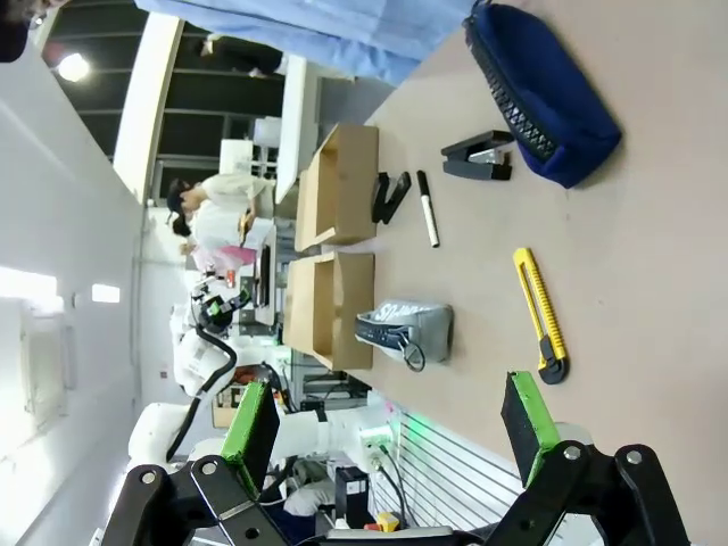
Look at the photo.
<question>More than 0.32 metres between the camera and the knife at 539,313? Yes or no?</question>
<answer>Yes.</answer>
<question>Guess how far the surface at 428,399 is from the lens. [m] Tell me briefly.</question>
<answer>Maybe 0.624 metres.</answer>
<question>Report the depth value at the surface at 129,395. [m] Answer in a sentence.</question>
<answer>I'd say 4.826 metres.</answer>
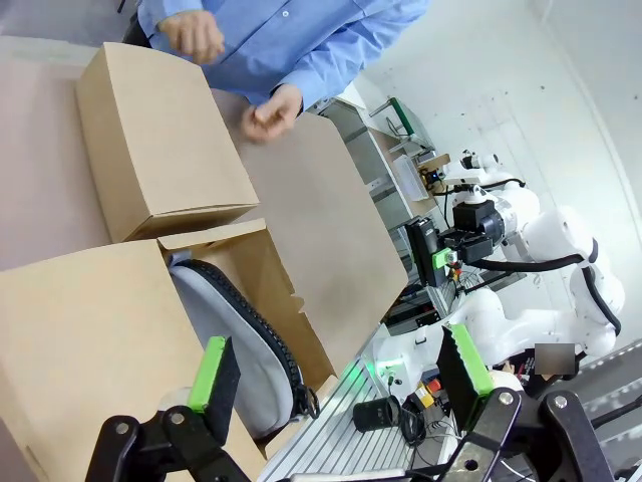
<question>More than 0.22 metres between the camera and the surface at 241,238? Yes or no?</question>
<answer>Yes.</answer>
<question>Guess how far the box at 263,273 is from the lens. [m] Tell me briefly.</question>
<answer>Maybe 0.505 metres.</answer>
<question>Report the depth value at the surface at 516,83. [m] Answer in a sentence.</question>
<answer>I'd say 2.885 metres.</answer>
